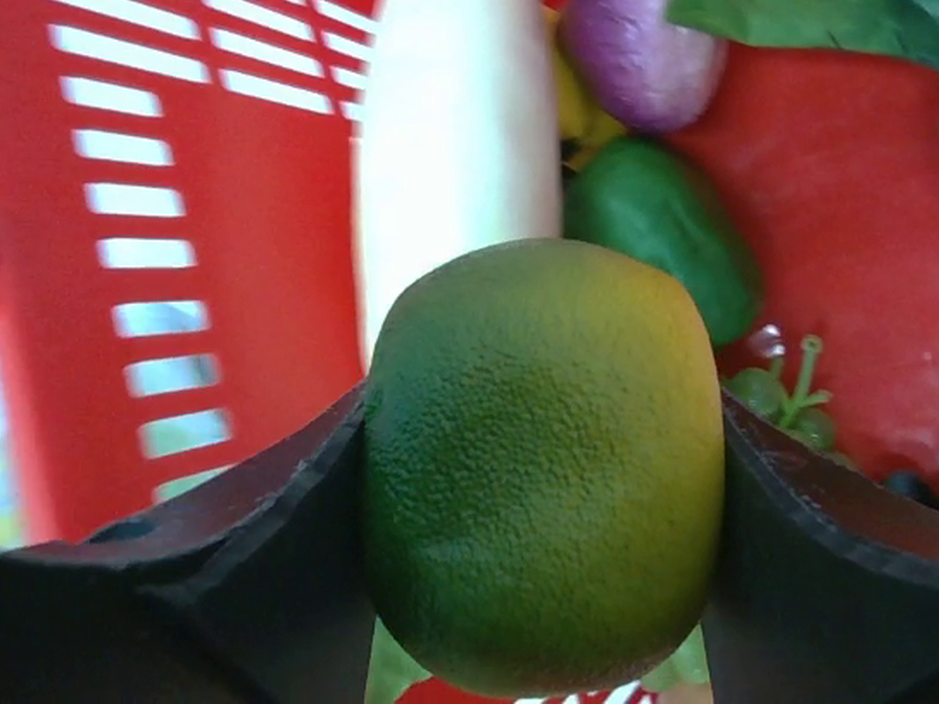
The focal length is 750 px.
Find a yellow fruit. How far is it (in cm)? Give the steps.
Location: (542, 418)
Endpoints: (365, 468), (722, 468)
Size in pixels = 722 - 365 = 357 px
Physical size ≈ 4.9 cm
Distance from the camera = focal length · physical size / size in pixels = 750 · 4.9 / 357 = 10.3 cm
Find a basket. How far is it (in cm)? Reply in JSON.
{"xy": [132, 23], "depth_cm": 21.7}
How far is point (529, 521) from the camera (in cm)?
9.2
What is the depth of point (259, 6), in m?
0.259
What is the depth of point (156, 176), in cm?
21.0
